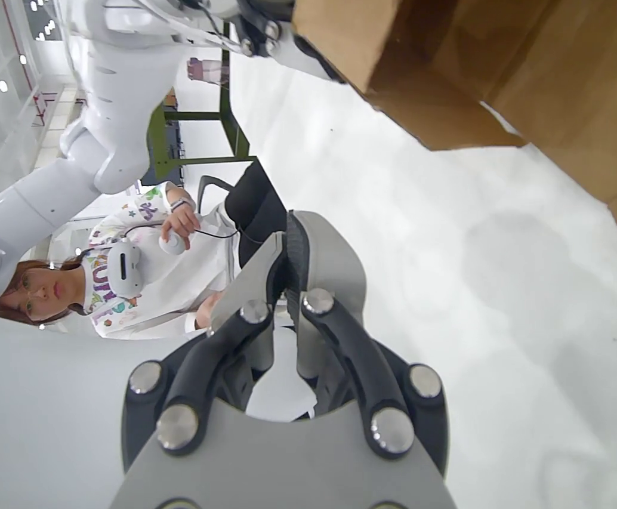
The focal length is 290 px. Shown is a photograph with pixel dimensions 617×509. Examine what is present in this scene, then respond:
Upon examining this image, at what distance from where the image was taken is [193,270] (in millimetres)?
824

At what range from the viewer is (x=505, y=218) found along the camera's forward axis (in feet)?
0.50

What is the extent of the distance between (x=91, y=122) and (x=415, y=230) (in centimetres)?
41.3

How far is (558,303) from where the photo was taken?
0.14 meters

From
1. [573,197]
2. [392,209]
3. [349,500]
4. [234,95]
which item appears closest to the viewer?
[349,500]

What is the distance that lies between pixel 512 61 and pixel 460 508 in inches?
12.73

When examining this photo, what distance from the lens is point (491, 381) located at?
18.5 centimetres

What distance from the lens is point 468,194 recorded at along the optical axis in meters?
0.17

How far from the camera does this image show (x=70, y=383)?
0.31m

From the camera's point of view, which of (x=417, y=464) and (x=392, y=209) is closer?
(x=417, y=464)

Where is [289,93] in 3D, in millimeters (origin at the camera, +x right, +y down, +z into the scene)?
(-25, -207, 340)

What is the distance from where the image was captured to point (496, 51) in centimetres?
12.6

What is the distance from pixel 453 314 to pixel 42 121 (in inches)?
291.53

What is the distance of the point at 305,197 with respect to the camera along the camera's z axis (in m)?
0.37

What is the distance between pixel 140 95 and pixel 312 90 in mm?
201

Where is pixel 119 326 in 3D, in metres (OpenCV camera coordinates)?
(-0.530, 0.200, 0.777)

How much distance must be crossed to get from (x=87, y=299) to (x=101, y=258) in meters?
0.12

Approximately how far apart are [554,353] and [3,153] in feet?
22.73

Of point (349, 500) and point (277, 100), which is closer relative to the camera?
point (349, 500)

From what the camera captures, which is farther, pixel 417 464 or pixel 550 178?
pixel 550 178

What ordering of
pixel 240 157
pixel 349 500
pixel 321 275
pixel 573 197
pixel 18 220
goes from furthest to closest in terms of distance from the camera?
1. pixel 240 157
2. pixel 18 220
3. pixel 573 197
4. pixel 321 275
5. pixel 349 500

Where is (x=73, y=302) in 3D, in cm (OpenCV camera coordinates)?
(-64.0, 13.1, 73.9)

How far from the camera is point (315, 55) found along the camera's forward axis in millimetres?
145
